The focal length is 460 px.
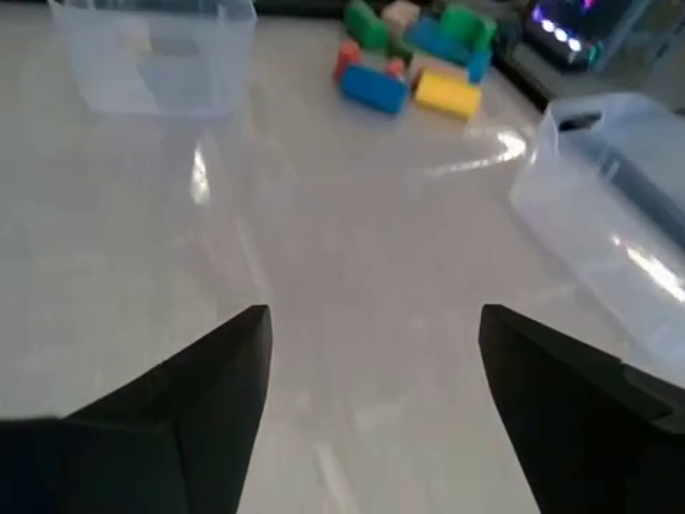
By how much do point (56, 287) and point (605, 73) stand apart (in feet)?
11.47

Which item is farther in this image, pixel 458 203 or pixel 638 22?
pixel 638 22

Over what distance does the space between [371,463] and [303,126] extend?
0.29m

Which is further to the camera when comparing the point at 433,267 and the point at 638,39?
the point at 638,39

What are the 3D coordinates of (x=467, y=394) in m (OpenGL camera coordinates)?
(0.072, -0.080, -0.271)

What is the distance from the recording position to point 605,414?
0.07 m

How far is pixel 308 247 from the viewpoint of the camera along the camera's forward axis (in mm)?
318

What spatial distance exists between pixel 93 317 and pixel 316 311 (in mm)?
124

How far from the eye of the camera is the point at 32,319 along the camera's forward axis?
0.24 metres

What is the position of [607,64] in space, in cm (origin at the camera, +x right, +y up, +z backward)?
(168.8, 122.4, -298.6)

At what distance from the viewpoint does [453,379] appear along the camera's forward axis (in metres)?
0.28

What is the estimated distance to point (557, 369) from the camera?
0.255ft

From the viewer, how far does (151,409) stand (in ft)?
0.20

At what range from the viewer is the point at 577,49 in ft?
9.18

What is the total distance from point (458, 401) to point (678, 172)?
30.4 centimetres

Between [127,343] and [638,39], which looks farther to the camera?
[638,39]

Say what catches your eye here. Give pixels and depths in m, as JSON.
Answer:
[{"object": "bench", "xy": [89, 286], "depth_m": 0.260}]

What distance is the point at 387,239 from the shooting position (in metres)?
0.34
